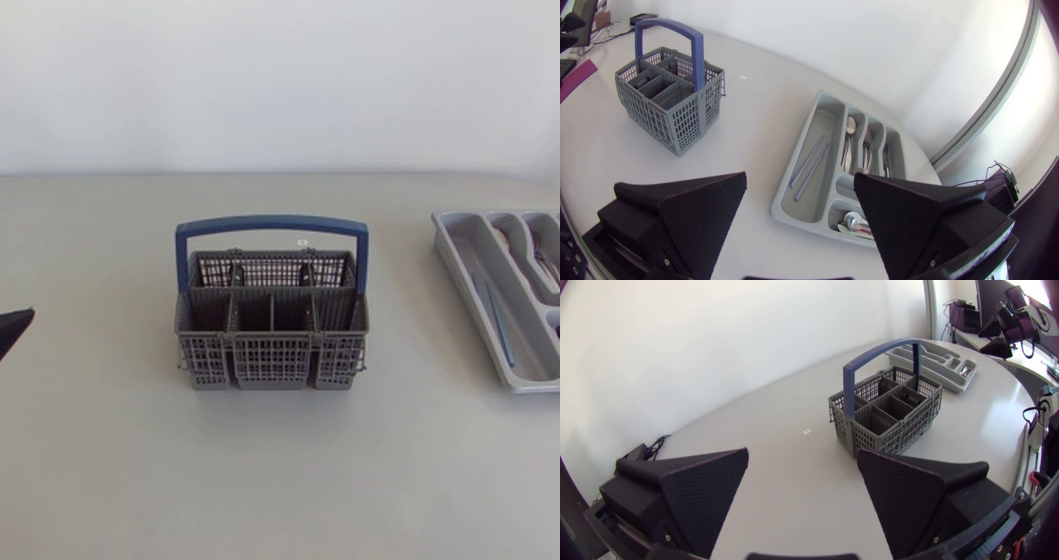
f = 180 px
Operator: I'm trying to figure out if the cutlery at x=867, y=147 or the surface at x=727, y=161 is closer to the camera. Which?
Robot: The surface at x=727, y=161.
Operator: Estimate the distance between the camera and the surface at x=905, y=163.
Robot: 40.3 cm.
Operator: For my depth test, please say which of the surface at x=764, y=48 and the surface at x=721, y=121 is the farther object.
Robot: The surface at x=764, y=48.
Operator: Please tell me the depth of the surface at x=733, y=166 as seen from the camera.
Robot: 30.6 cm.
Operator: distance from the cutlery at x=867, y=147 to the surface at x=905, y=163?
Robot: 11.7 cm.
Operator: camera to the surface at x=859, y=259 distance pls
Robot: 25.2 cm.
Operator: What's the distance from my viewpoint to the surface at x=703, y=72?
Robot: 22.6 cm.
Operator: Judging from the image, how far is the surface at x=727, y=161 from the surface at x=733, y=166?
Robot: 1.5 cm.
